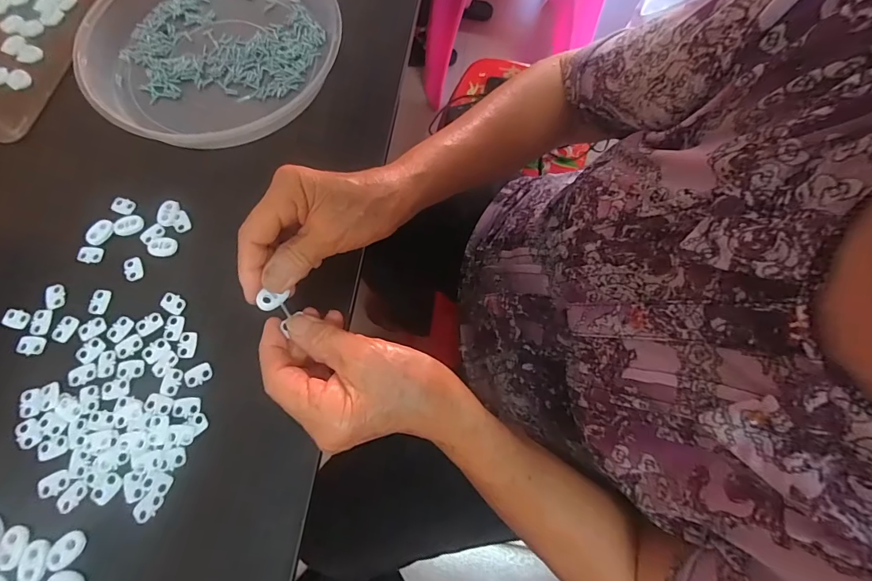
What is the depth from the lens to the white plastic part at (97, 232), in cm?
34.0
